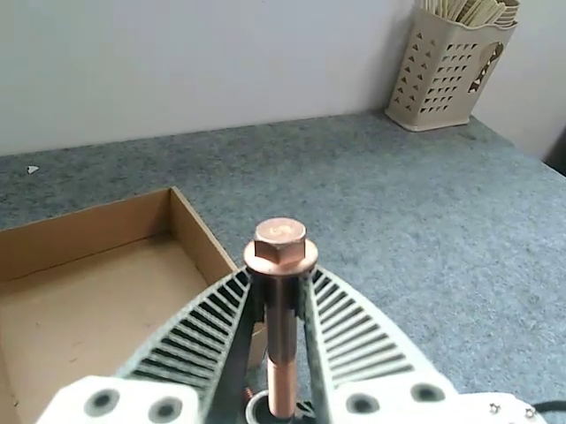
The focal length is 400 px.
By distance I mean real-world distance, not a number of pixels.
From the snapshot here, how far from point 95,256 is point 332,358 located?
294 millimetres

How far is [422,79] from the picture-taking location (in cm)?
58.8

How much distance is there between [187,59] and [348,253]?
0.277m

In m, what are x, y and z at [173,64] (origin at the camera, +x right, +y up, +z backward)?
(-0.120, 0.163, -0.441)

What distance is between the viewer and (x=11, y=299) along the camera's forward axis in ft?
0.948

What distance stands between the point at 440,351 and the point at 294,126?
1.166 feet

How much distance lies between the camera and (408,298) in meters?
0.361

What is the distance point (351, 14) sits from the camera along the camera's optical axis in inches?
20.40

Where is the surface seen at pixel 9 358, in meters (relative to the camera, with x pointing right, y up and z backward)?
(-0.177, -0.095, -0.258)

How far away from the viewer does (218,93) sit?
493 millimetres

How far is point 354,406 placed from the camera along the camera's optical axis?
7.4cm

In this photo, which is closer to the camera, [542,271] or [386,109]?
[542,271]

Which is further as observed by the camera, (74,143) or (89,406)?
(74,143)

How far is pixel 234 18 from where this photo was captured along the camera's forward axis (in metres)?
0.443

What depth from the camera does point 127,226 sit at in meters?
0.334

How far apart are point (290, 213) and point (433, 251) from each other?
154 millimetres

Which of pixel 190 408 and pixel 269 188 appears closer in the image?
pixel 190 408

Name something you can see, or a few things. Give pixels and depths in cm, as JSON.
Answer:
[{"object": "perforated basket", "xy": [447, 66], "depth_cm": 57.4}, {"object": "bolt", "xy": [280, 243], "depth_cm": 11.5}]
